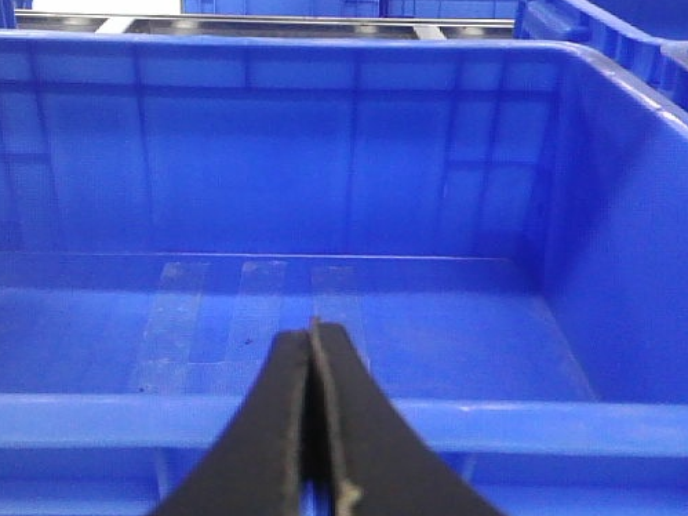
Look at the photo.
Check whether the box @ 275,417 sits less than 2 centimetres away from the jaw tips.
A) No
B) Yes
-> A
